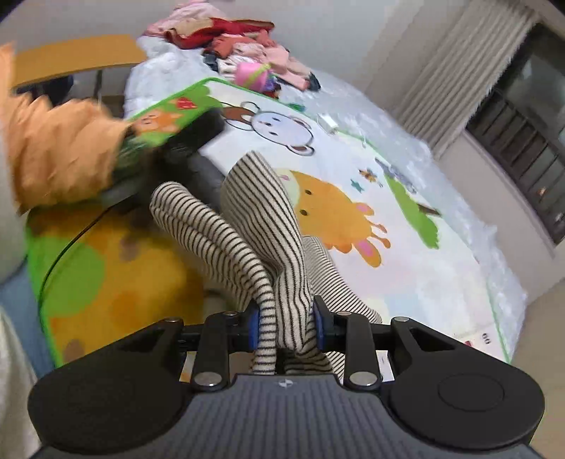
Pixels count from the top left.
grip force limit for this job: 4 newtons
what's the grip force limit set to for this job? the grip force limit is set to 4 newtons.
Depth reading at the striped garment near (261,226), in cm? 11.5 cm
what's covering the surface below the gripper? a colourful cartoon-print mat
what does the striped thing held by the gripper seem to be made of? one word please fabric
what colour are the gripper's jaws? the gripper's jaws are black.
